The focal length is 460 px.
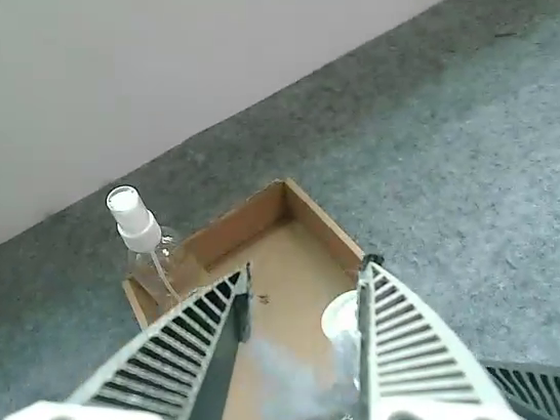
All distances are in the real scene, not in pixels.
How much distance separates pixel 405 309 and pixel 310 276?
0.859 feet

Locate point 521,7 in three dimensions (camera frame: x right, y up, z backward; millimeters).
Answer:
(264, 222, -518)

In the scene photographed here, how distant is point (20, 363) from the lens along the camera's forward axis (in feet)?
1.213

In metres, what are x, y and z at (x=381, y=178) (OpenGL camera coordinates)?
(0.089, 0.028, -0.411)

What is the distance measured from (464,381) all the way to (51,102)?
1.354 ft

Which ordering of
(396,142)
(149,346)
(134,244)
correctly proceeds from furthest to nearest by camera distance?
(396,142) → (134,244) → (149,346)

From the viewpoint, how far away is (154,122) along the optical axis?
464mm

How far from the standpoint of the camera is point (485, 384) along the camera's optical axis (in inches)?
3.26

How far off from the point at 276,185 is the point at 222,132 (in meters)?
0.144

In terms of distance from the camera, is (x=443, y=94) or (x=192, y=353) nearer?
(x=192, y=353)

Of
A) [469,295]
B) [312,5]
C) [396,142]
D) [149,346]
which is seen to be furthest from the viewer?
[312,5]

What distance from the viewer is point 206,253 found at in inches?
14.90

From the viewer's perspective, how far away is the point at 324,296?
35.3 centimetres

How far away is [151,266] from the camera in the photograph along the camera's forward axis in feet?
0.971

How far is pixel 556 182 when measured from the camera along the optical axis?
0.374 m

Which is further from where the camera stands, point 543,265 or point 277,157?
point 277,157

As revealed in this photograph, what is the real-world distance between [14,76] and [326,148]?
27.7 centimetres

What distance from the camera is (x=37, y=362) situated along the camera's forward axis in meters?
0.367

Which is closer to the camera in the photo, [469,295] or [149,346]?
[149,346]

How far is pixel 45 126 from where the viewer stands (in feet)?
1.347

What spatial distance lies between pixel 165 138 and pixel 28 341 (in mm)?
229

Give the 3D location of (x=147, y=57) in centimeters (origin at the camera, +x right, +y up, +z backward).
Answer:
(-12.1, 13.9, -41.9)

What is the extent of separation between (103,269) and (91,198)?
97mm
